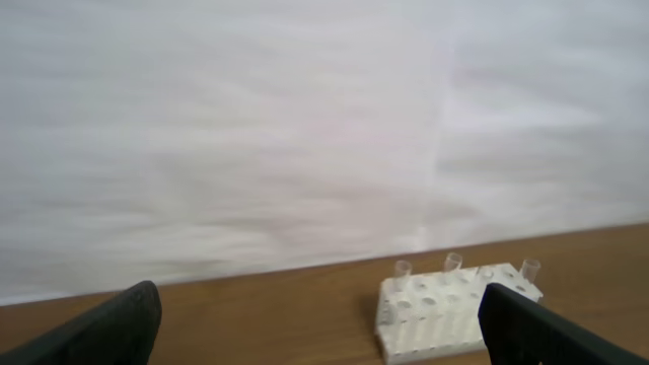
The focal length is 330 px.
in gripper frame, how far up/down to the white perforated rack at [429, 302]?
0.208 meters down.
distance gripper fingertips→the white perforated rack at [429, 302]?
Roughly 0.313 meters.
